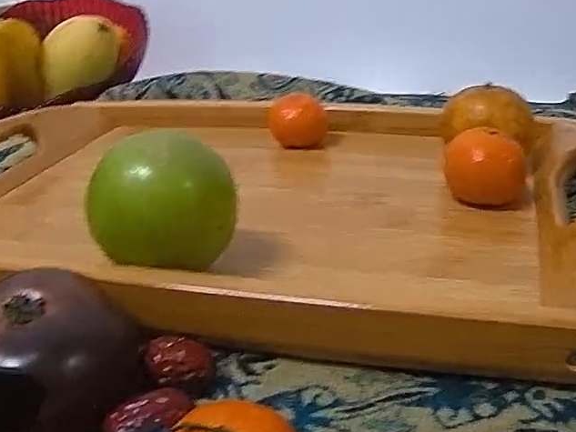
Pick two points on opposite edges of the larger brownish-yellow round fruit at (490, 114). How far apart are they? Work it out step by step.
Real size ≈ 5.1 cm
Edge pixels: (443, 111), (534, 118)
Size in the image = √((534 − 443)² + (118 − 111)²) = 91 px
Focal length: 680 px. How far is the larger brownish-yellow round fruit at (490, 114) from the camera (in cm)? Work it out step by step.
Depth = focal length × real size / size in the image = 680 × 5.1 / 91 = 38.1 cm
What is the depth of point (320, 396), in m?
0.22
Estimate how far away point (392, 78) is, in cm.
76.2
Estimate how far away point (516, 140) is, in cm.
35.2
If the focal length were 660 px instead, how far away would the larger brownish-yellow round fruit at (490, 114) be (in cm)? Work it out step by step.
Depth = focal length × real size / size in the image = 660 × 5.1 / 91 = 37.0 cm
